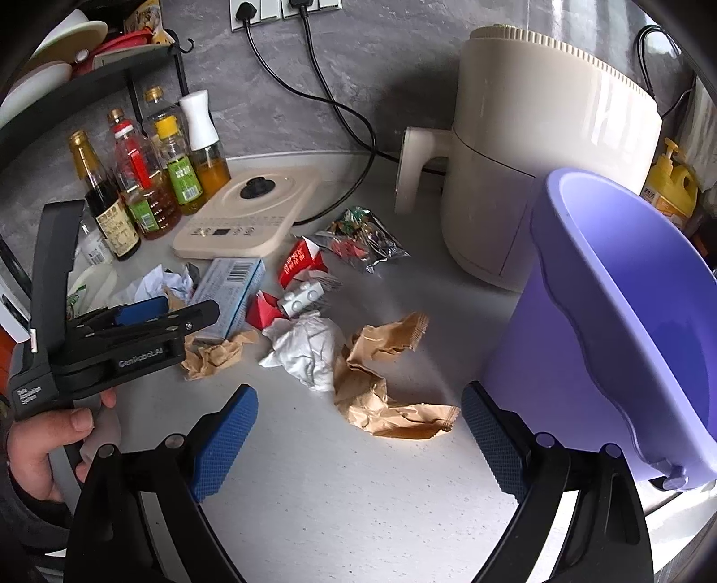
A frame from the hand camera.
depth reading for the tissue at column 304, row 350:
21.6 centimetres.
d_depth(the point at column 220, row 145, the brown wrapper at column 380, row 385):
20.2 centimetres.
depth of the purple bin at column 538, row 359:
10.8 centimetres.
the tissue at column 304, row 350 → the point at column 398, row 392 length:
8.2 centimetres.
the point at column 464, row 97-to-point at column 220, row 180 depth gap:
21.9 centimetres.
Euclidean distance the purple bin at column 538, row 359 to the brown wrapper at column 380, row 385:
9.8 centimetres.
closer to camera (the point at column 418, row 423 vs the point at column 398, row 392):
The point at column 418, row 423.
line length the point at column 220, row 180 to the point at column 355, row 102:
26.4 centimetres.
